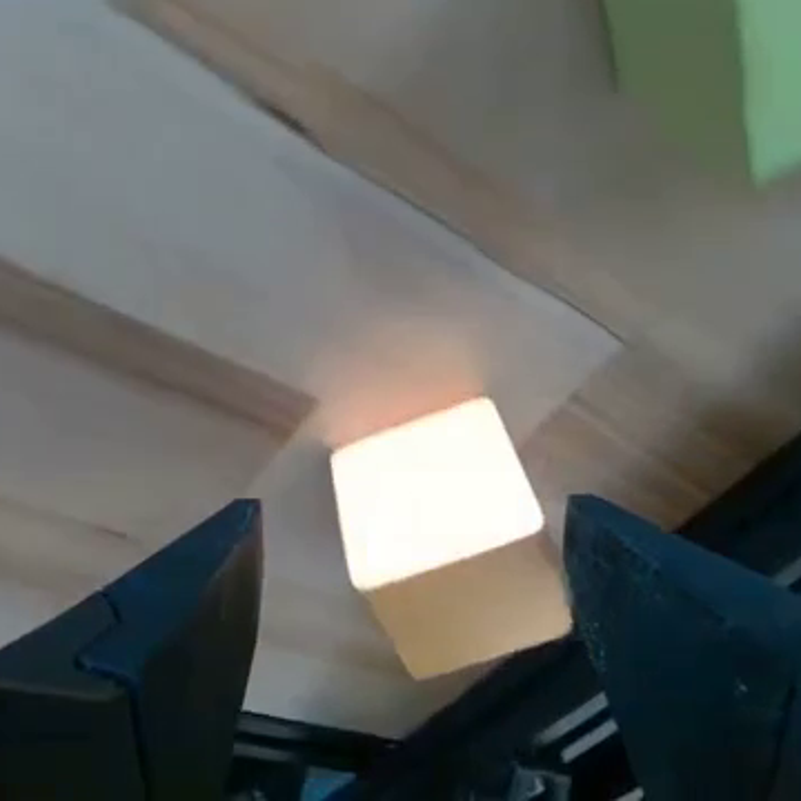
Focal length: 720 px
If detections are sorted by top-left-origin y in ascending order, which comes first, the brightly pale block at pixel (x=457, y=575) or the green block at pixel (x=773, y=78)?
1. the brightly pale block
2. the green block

2.

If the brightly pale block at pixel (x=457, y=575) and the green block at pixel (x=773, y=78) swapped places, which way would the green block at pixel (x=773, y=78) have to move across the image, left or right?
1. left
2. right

1.

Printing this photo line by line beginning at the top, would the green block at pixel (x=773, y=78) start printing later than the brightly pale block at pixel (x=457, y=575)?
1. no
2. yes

1.

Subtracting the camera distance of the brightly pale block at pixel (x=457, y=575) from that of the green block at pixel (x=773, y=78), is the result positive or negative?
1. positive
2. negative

2.

